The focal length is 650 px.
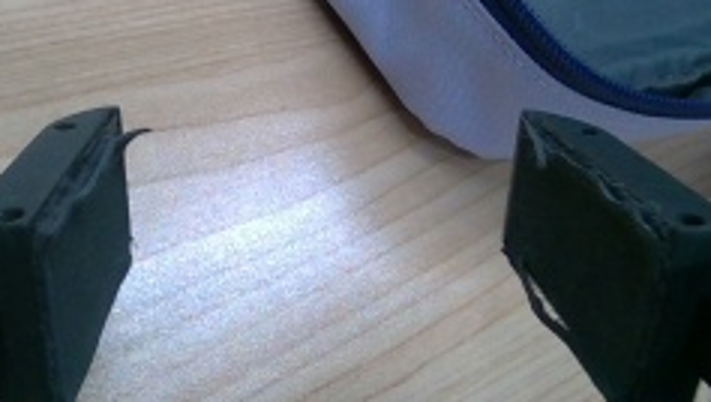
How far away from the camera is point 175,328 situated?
0.125m

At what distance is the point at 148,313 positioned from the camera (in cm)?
12.4

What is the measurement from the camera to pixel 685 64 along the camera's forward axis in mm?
229

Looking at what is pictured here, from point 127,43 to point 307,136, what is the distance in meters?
0.050

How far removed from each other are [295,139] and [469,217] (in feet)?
0.161

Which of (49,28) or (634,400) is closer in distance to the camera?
(634,400)

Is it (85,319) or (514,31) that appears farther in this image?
(514,31)

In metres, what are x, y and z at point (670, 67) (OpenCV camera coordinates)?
(0.103, -0.045, 0.226)

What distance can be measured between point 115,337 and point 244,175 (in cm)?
4.7

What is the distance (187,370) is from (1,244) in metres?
0.065

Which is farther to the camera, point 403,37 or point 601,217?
point 403,37

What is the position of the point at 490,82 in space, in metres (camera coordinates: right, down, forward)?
(0.031, -0.028, 0.155)

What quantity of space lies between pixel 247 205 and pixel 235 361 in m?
0.035

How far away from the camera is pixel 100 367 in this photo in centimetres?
11.6

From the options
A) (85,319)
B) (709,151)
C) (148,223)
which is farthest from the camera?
(709,151)

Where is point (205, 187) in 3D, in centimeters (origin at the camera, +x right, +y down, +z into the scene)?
(-3.4, -0.3, 14.2)

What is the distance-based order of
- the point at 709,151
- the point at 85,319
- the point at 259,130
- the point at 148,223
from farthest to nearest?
1. the point at 709,151
2. the point at 259,130
3. the point at 148,223
4. the point at 85,319

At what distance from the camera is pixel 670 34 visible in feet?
0.785

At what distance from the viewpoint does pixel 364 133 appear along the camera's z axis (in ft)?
0.557

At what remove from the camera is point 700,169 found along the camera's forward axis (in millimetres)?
223

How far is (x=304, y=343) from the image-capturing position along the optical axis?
13.5 cm

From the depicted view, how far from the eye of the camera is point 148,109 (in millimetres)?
145

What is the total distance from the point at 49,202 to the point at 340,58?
121mm
